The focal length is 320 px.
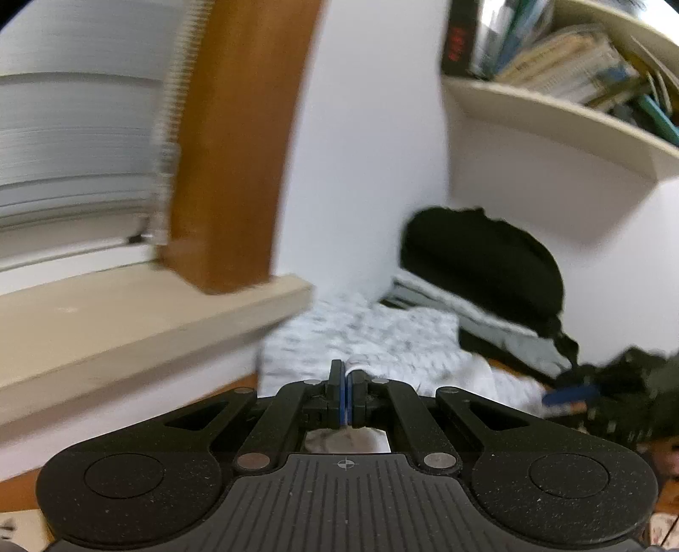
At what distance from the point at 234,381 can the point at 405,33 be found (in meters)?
0.512

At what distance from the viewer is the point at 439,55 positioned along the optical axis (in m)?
0.449

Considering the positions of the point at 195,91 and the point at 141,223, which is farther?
the point at 141,223

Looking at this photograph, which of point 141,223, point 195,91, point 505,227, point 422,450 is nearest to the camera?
point 422,450

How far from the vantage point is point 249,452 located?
62 mm

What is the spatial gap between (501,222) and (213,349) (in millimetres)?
629

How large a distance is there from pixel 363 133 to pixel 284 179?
0.150m

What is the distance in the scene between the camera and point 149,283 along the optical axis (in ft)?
0.794

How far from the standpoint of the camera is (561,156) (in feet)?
1.871

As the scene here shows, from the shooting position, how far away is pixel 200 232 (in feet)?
0.781

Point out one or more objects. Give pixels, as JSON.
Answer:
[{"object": "patterned white garment", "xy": [382, 340]}]

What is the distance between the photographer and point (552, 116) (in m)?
0.446

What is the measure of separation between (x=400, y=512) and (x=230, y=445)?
0.157 feet

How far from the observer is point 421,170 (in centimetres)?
53.9

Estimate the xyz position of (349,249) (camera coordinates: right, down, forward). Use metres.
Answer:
(0.002, -0.055, 0.424)

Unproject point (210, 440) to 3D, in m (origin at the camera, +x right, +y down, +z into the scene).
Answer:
(-0.033, 0.035, 0.064)

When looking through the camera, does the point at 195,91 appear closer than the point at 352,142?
Yes

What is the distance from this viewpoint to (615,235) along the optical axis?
21.03 inches
